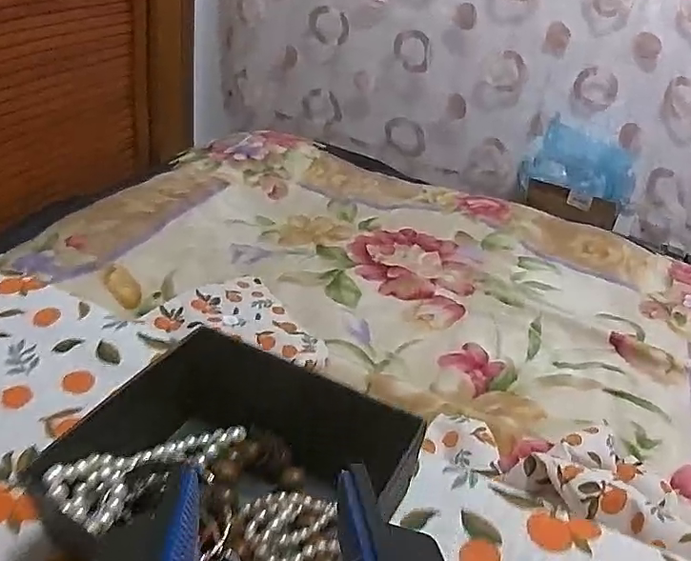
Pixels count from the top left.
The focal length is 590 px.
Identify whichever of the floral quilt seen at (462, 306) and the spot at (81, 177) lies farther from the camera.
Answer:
the spot at (81, 177)
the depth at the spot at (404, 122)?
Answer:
208.0 centimetres
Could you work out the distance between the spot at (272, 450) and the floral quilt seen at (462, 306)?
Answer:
75.1 centimetres
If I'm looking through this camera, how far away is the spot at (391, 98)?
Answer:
205.6 centimetres
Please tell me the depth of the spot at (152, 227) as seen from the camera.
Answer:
101.8 centimetres
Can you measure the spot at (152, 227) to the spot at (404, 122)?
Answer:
129.4 centimetres
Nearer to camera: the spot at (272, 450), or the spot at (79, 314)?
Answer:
the spot at (272, 450)
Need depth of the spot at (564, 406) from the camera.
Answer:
78.8 centimetres
